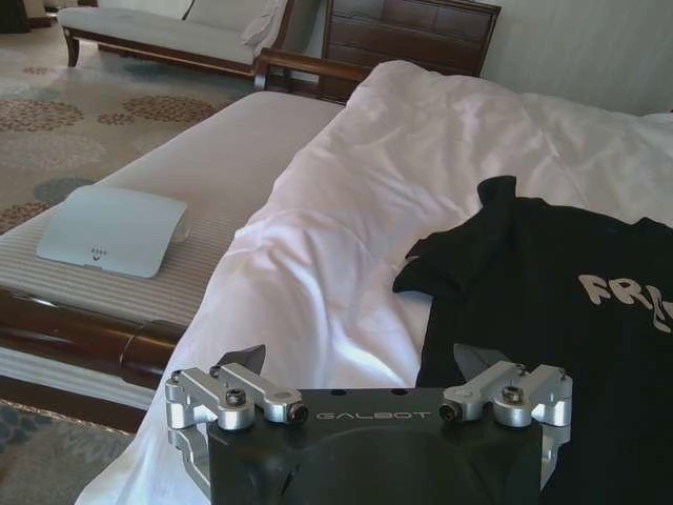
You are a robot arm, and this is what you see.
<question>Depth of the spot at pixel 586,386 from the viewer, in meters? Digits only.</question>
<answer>0.349</answer>
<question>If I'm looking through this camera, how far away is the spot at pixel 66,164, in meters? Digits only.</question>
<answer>1.889</answer>
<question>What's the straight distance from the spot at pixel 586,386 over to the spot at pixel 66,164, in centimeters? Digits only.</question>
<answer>218.7</answer>
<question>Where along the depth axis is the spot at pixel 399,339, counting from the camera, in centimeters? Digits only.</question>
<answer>37.7</answer>
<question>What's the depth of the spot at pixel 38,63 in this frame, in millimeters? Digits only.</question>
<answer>3059</answer>
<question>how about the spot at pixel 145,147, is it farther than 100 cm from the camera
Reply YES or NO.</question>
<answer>YES</answer>
